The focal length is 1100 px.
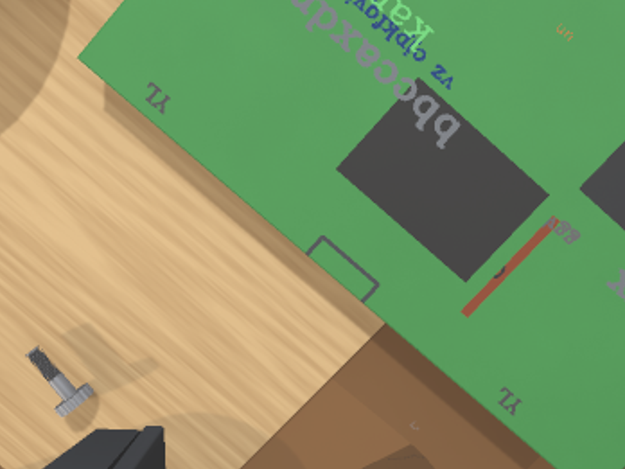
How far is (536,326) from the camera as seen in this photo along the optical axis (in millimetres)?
366

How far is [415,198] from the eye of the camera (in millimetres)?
361

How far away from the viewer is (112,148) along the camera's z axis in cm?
40.2

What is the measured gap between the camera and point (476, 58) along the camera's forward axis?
1.132ft

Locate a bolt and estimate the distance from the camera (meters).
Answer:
(60,383), 0.420 meters

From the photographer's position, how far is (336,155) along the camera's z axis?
1.188 ft

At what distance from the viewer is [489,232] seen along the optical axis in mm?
360

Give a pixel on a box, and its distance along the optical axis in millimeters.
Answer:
[509, 94], 346 millimeters
